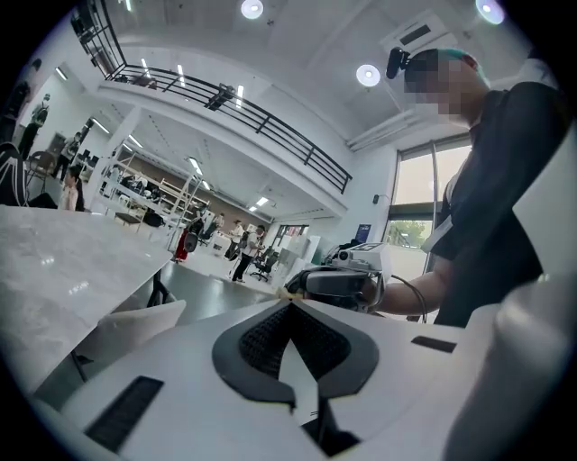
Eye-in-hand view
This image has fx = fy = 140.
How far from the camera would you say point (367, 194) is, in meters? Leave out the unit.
2.873
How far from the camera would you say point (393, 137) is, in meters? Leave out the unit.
2.526
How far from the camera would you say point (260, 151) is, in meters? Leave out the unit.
2.421
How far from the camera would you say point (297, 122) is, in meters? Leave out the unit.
3.033
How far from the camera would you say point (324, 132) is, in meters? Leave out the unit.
3.349
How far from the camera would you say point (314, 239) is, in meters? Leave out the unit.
3.374
